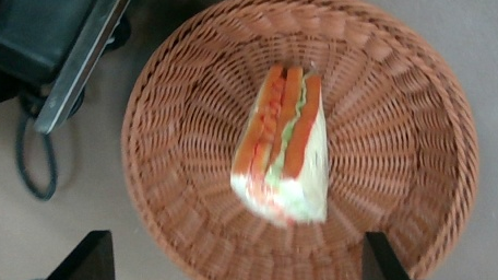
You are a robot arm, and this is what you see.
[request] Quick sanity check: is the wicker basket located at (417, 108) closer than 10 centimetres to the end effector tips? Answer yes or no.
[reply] no
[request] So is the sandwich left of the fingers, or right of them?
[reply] right
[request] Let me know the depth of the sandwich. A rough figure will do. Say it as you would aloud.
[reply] twenty-eight centimetres
